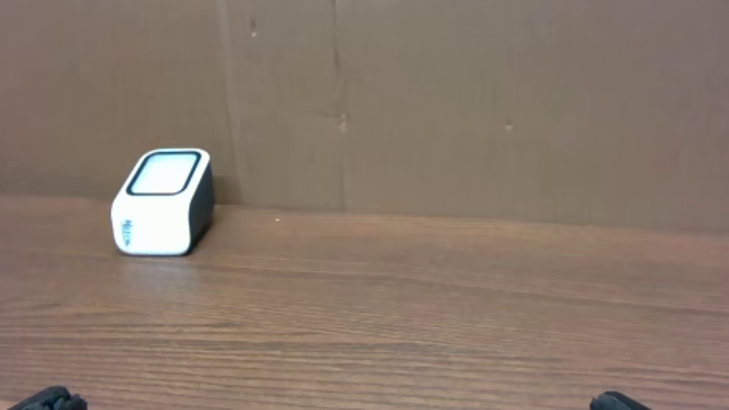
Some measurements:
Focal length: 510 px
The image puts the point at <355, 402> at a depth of 346mm.
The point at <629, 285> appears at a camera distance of 476mm.
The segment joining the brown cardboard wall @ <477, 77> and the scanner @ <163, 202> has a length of 369mm.
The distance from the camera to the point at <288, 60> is 604mm.
